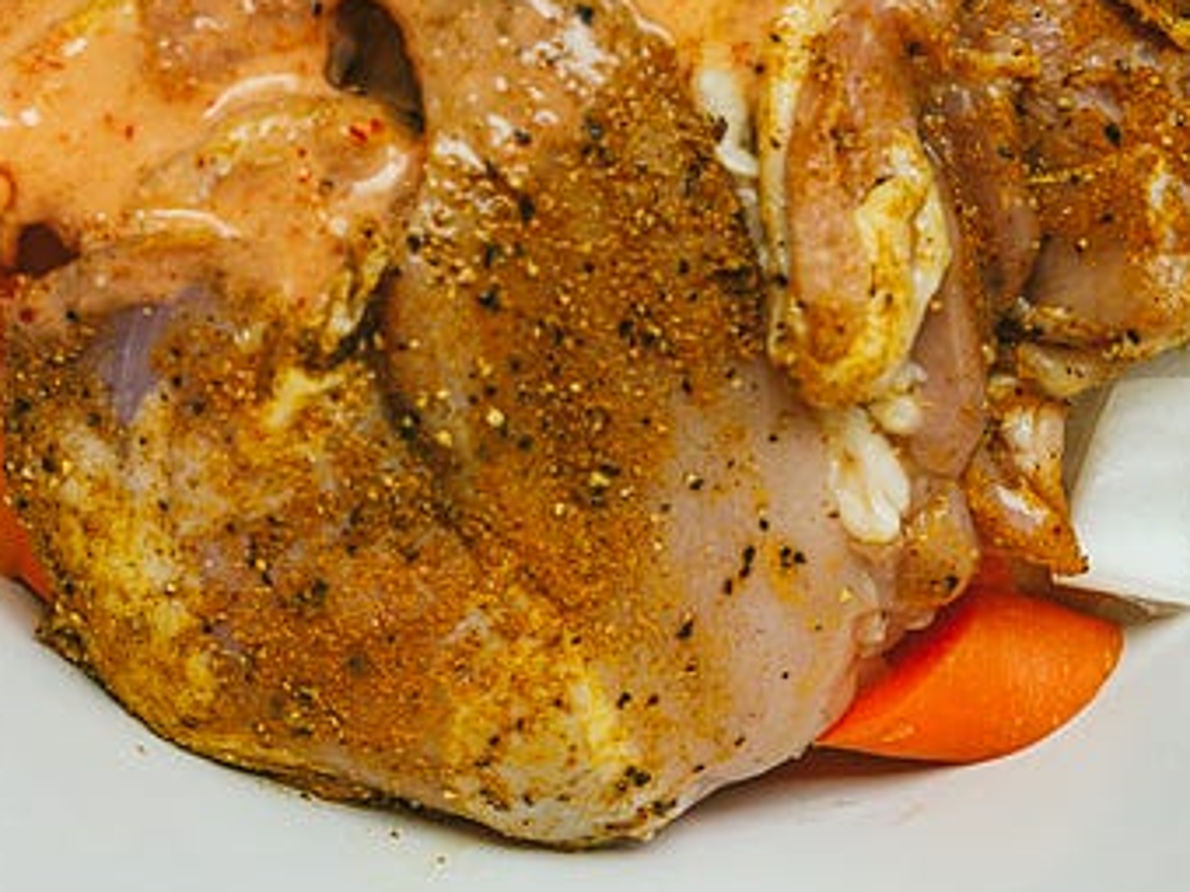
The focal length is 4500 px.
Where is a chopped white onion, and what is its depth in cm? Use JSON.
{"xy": [1149, 477], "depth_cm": 45.5}
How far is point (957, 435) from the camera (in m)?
0.443
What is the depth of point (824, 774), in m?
0.461
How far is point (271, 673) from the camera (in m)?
0.439
